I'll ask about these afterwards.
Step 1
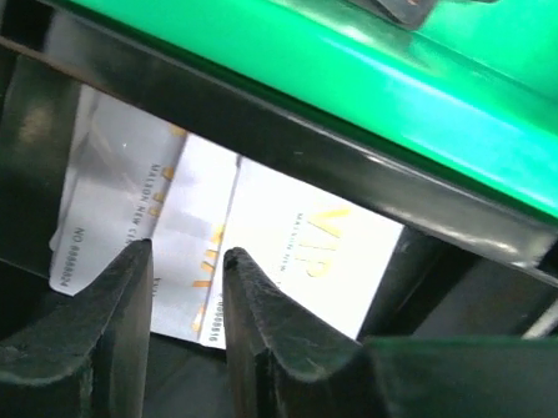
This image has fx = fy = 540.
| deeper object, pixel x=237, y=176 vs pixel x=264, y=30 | Pixel x=237, y=176. |
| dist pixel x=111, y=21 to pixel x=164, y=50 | 0.8 cm. |
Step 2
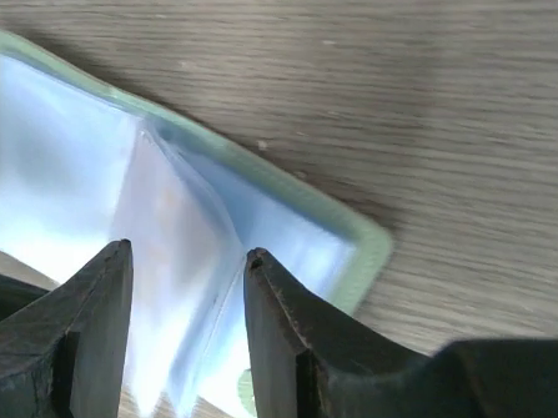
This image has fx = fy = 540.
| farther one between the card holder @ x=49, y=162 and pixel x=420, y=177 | The card holder @ x=49, y=162. |
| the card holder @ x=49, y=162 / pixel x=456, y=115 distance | 14.9 cm. |
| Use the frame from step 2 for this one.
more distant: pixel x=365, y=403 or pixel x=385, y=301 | Pixel x=385, y=301. |
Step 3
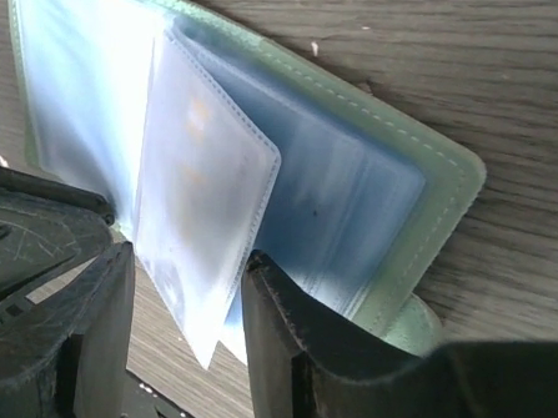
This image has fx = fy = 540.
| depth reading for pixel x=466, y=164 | 11.4 cm. |
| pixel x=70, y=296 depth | 9.9 cm. |
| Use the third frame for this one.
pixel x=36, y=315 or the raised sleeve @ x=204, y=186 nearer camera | Pixel x=36, y=315. |
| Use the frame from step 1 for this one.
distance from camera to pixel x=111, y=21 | 6.9 cm. |
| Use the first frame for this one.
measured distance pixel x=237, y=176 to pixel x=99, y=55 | 9.2 cm. |
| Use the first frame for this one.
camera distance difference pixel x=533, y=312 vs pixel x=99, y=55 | 7.4 cm. |
